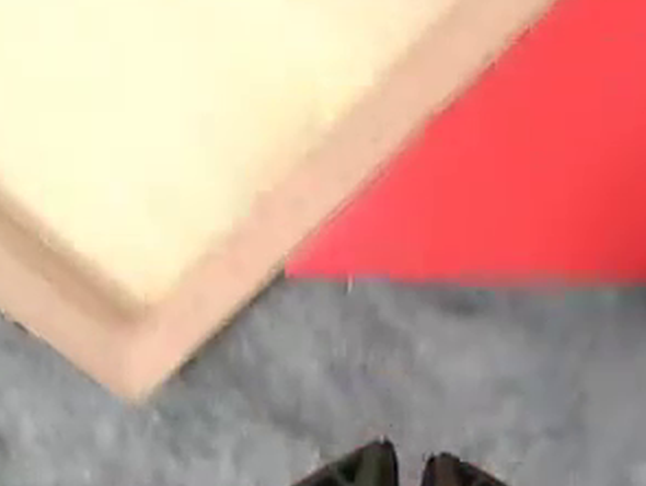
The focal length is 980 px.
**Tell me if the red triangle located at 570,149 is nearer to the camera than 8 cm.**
no

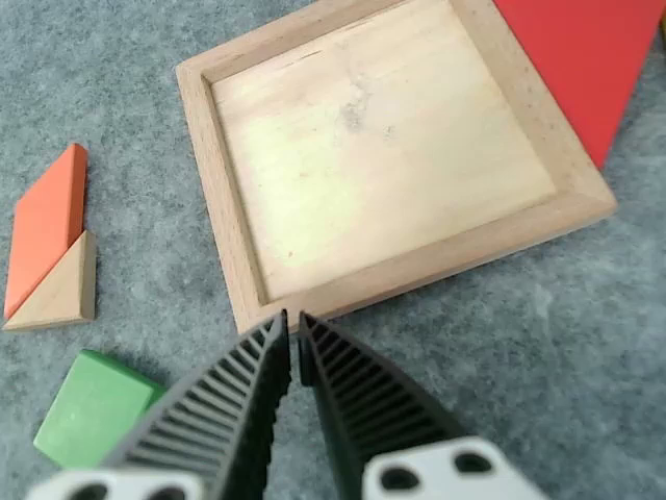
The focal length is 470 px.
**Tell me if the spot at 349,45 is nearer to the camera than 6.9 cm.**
no

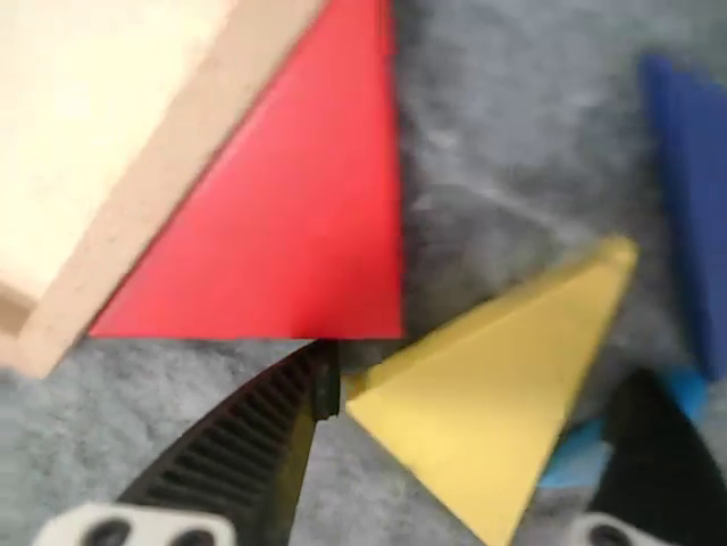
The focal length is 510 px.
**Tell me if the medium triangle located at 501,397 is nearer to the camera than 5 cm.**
no

